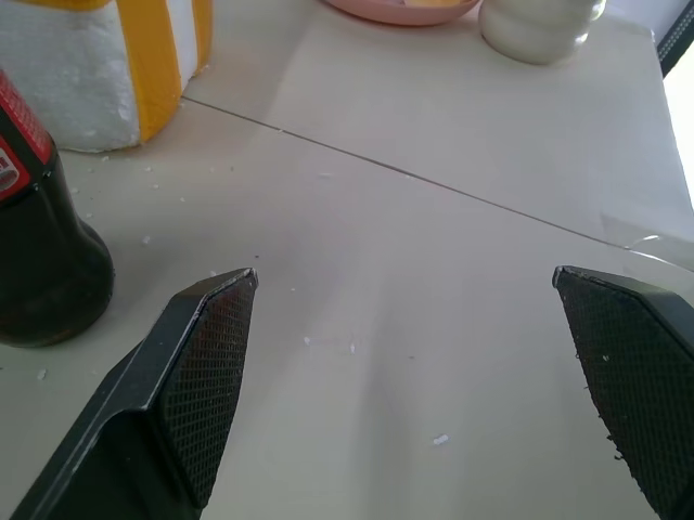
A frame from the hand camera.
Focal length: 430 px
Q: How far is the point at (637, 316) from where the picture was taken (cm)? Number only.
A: 7.2
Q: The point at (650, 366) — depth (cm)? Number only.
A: 6.8
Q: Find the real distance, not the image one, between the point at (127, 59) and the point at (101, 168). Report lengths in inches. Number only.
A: 2.5
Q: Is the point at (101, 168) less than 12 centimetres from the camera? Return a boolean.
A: False
